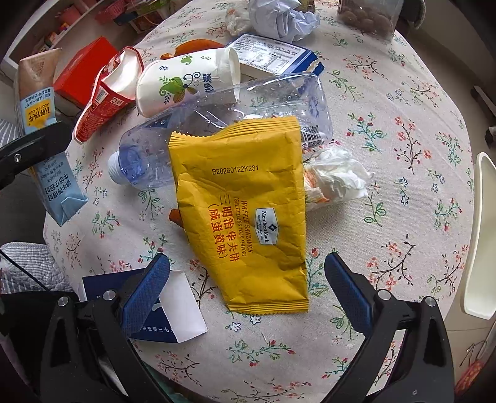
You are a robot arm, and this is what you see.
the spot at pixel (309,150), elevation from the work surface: 0.9in
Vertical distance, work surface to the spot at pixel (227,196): 1.5in
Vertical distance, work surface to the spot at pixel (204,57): 1.9in
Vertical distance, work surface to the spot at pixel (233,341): 0.0in
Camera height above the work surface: 5.4in
